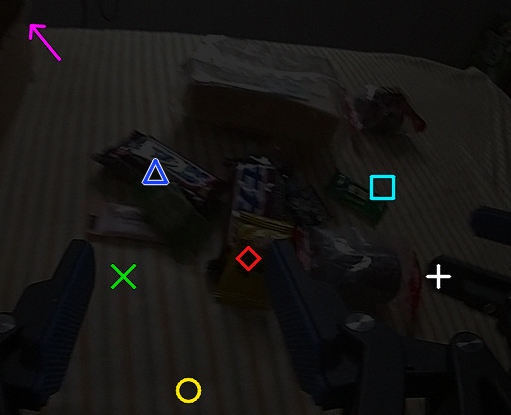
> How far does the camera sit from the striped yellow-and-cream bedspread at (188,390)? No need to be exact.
roughly 160 mm
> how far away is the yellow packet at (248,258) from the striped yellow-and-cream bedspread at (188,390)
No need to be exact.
roughly 69 mm
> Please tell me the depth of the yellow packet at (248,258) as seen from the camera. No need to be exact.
roughly 189 mm
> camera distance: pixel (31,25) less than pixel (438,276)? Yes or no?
no
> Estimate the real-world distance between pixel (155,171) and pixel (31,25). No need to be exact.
roughly 577 mm
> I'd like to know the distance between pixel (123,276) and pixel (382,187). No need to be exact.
roughly 197 mm
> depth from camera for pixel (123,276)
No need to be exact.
roughly 185 mm
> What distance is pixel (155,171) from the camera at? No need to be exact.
roughly 209 mm
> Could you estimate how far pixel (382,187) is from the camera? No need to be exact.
roughly 286 mm
